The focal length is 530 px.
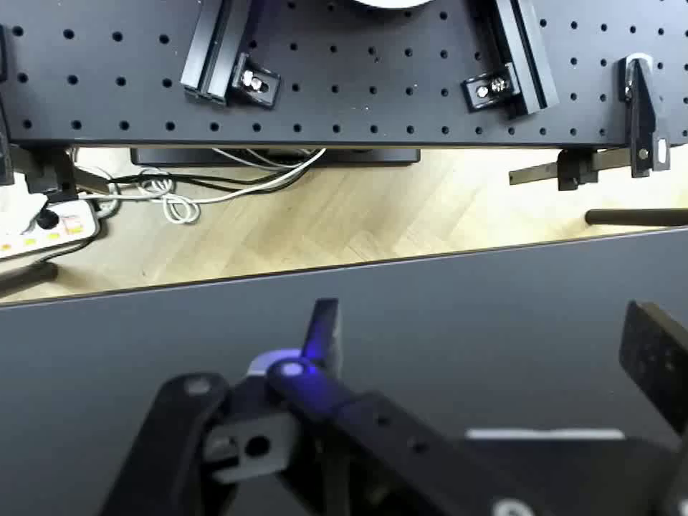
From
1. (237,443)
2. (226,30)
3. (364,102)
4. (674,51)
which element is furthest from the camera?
(674,51)

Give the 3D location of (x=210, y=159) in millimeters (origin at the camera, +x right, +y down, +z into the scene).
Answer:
(-271, -202, 1105)

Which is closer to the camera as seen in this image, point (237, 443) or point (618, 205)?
point (237, 443)

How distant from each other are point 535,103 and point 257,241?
2.873 feet

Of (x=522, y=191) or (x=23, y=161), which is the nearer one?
(x=23, y=161)

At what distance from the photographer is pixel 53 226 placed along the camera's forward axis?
112.3cm

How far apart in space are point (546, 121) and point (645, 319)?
361mm

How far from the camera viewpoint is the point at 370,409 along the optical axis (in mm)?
95

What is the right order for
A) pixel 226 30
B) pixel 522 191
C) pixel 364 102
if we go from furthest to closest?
1. pixel 522 191
2. pixel 364 102
3. pixel 226 30

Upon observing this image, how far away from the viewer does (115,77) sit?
1.308 feet

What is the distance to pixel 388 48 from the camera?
43.0cm

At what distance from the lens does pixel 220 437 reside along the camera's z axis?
10.7 centimetres

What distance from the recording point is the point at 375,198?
127.2 centimetres

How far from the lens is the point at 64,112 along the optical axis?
39.5cm

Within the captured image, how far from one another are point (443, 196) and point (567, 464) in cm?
124.8

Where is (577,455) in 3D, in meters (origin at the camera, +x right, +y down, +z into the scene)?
(0.041, 0.035, 0.089)

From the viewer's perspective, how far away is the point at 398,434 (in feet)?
0.286

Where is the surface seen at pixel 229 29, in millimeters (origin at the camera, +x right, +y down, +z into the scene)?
(-82, -166, 391)

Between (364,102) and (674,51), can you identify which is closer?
(364,102)

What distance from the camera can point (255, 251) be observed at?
123.1cm

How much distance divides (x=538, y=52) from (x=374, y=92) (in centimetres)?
14.3

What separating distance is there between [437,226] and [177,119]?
96.7 centimetres

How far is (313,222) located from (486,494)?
46.76 inches
